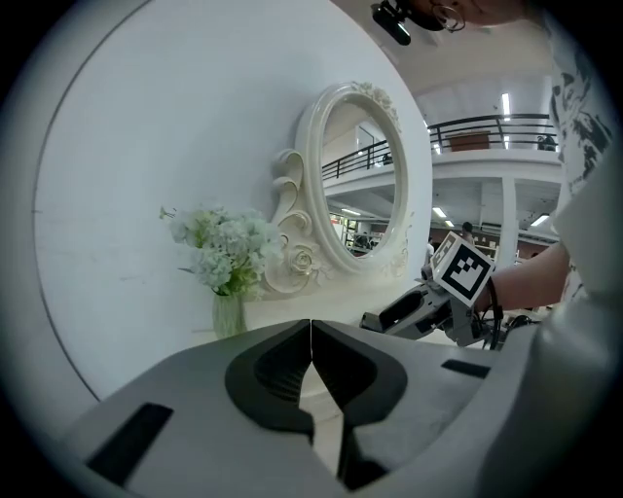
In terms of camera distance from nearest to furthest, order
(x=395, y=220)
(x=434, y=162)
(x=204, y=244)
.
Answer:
(x=204, y=244)
(x=395, y=220)
(x=434, y=162)

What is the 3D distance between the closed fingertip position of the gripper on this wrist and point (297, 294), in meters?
0.245

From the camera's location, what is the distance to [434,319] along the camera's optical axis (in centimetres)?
16.5

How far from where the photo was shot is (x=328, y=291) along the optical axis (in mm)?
401

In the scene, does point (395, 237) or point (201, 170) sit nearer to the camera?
point (201, 170)

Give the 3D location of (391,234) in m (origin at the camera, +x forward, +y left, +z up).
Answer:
(0.561, -0.332, 0.061)

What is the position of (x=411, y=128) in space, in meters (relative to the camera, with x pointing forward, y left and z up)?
(0.564, -0.536, 0.649)

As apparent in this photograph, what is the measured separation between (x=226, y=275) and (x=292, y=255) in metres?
0.172

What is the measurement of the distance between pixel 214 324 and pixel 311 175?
1.171 ft

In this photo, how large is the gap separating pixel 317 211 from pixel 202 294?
31.2 cm

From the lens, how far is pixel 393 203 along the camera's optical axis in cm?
59.3

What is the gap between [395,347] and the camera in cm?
6.2

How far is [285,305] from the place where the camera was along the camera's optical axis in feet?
1.005

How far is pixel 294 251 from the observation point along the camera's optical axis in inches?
12.38

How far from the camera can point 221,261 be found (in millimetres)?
139

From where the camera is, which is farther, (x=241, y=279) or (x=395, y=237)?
(x=395, y=237)

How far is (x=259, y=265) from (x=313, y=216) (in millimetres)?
184

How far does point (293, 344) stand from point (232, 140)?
1.213ft

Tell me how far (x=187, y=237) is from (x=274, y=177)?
9.13 inches

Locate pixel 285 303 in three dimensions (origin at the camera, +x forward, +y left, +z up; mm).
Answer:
(315, 56, -121)

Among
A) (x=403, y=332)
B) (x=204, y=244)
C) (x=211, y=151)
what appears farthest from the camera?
(x=211, y=151)

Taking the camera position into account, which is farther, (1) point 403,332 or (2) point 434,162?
(2) point 434,162

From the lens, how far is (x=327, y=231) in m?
0.346

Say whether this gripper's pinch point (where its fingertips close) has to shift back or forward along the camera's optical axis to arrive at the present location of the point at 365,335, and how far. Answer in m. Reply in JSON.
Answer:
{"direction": "back", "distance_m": 0.031}

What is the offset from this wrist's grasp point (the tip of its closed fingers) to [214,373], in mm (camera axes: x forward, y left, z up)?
(-66, 48, 2)

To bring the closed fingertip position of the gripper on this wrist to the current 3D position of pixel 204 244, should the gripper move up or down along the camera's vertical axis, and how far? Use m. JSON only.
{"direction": "up", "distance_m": 0.060}

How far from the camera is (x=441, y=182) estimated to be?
7.462 feet
